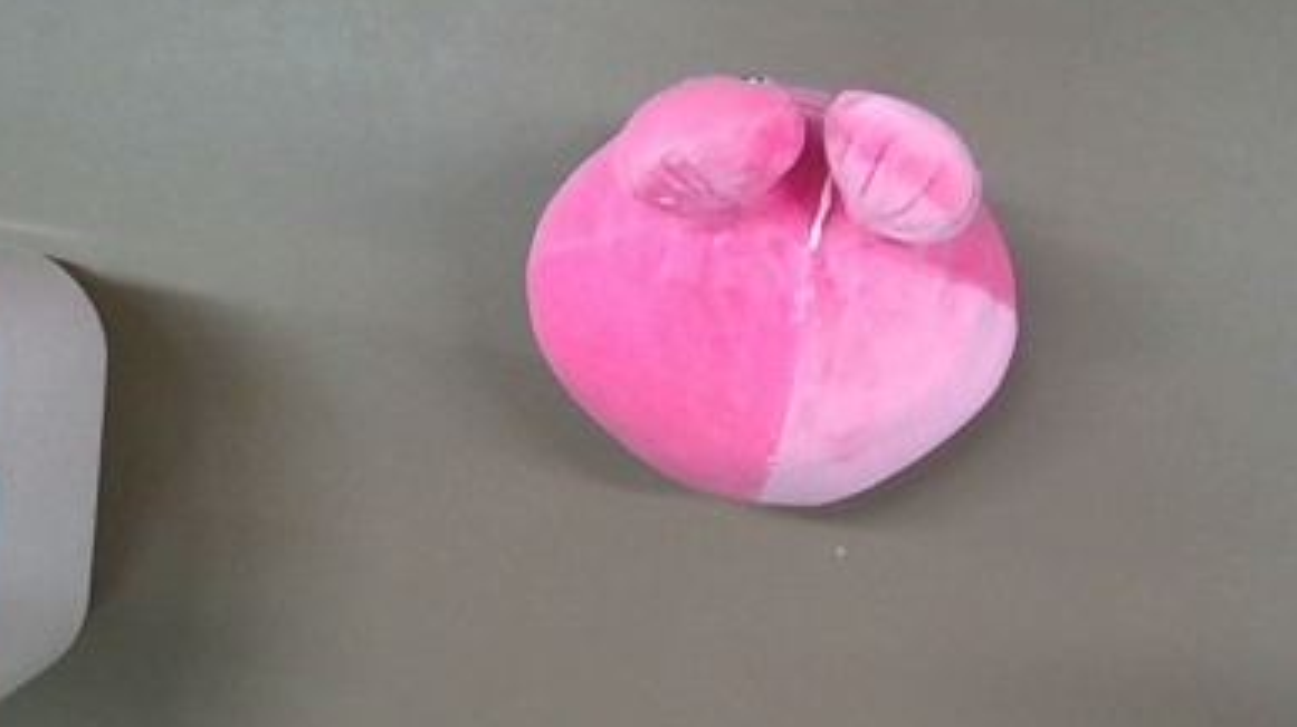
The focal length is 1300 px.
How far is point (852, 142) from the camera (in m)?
0.398
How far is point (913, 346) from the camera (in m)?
0.464
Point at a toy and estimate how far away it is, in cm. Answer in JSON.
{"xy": [772, 276], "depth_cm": 43.6}
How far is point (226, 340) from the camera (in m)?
0.572
